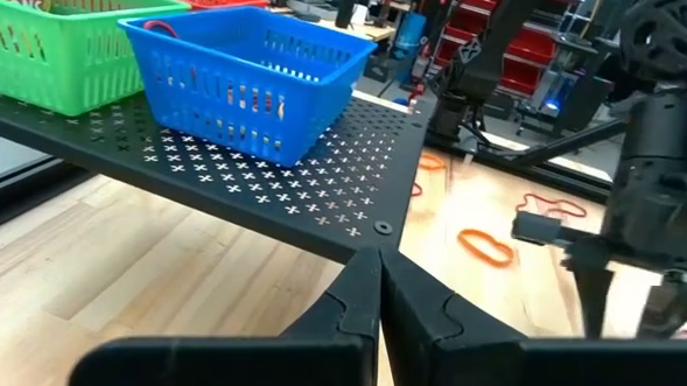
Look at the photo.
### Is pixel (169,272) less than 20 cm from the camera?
No

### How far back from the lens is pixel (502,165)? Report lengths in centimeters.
65.2 cm

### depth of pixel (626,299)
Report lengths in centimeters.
42.2 cm

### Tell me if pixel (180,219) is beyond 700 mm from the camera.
No

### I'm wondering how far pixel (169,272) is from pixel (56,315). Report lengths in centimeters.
7.8 cm

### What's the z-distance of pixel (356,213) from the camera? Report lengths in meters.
0.200 m

